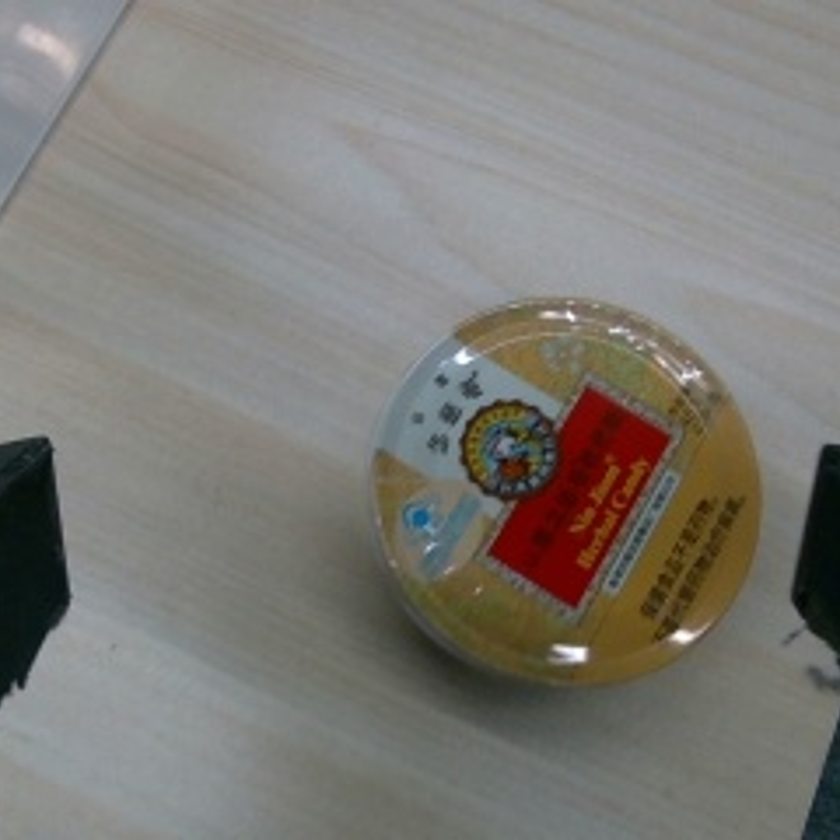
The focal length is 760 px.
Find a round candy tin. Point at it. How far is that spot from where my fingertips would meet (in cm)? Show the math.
Where the fingertips would meet: at (419, 463), depth ≈ 11.2 cm
Round candy tin: at (568, 498), depth ≈ 13.4 cm
Ahead = object depth - fingertip depth = 13.4 - 11.2 = 2.2 cm
Right of the fingertips ≈ 2.8 cm
Down from the fingertips ≈ 0.8 cm
Straight-line distance = √(ahead² + right² + down²) = √(2.2² + 2.8² + 0.8²) = 3.6 cm
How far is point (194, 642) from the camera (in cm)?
15.2
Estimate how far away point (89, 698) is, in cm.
15.0
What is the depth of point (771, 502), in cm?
15.9
